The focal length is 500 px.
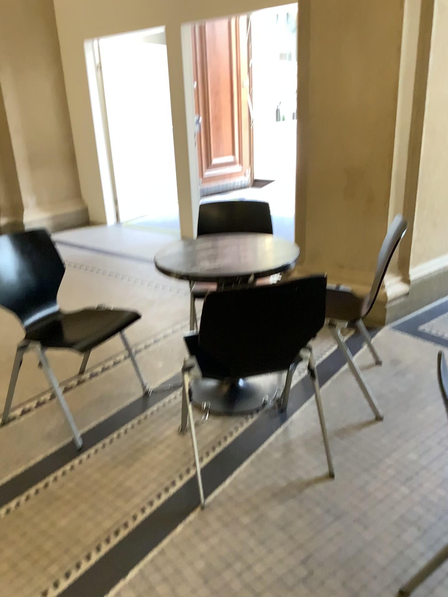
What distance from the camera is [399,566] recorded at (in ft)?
4.98

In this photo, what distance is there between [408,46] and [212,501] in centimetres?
247

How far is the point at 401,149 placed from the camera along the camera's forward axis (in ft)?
9.41

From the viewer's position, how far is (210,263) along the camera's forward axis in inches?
80.2

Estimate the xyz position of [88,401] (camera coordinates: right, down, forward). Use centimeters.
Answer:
(-67, 51, 243)

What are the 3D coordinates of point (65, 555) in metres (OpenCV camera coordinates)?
(-0.52, 0.84, 1.60)

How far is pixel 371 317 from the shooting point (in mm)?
3057

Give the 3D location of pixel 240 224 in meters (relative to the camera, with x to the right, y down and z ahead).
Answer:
(0.08, -0.40, 2.69)

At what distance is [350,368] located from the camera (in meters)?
2.35

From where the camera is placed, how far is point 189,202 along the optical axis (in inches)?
113

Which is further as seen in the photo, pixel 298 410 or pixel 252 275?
pixel 298 410

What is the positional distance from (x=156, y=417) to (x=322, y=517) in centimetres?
91

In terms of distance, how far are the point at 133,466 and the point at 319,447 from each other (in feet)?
2.50

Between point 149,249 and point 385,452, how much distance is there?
11.3 feet

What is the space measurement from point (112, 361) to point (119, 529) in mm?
1218

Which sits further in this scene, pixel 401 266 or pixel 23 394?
pixel 401 266

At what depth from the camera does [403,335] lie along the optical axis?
2943 millimetres

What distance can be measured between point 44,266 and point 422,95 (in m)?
2.24

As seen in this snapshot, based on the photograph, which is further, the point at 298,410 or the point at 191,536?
the point at 298,410

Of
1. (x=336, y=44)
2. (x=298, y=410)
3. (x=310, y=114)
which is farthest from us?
(x=310, y=114)

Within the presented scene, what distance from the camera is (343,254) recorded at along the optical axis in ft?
10.4

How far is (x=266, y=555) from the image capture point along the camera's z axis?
157 cm

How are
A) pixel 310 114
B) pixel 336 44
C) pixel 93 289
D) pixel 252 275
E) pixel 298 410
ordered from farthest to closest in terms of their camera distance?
pixel 93 289
pixel 310 114
pixel 336 44
pixel 298 410
pixel 252 275
